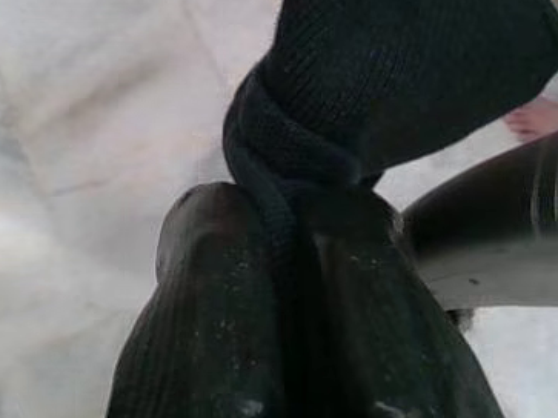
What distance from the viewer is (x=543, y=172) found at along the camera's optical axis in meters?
0.326

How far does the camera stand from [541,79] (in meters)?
0.108

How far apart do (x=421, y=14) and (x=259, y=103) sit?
27 millimetres

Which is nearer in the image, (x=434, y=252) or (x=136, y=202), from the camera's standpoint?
(x=434, y=252)

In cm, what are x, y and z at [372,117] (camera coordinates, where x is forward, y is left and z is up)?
(9.1, -1.4, 1.3)

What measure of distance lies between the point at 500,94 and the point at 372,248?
0.048 meters

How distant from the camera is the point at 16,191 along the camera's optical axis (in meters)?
0.815

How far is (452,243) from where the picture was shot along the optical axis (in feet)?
1.228

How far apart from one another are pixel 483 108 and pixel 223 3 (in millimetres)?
1009

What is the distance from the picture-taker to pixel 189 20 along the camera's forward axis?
1.009m

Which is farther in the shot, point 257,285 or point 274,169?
point 274,169

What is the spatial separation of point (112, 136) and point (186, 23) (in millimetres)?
252

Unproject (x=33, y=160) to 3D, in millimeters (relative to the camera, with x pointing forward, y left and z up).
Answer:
(838, 343, 67)

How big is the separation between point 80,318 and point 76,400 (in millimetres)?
97

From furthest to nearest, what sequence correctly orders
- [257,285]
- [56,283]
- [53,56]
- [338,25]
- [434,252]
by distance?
[53,56] → [56,283] → [434,252] → [338,25] → [257,285]

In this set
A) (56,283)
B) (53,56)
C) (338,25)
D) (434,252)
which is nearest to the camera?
(338,25)

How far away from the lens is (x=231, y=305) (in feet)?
0.202

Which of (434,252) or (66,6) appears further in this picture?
(66,6)

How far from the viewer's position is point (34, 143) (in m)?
0.849

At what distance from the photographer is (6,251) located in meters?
0.780

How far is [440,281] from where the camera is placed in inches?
15.72

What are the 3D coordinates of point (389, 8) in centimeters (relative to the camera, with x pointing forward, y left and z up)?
(9.0, -1.6, 2.9)

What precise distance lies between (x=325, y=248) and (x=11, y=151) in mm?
858
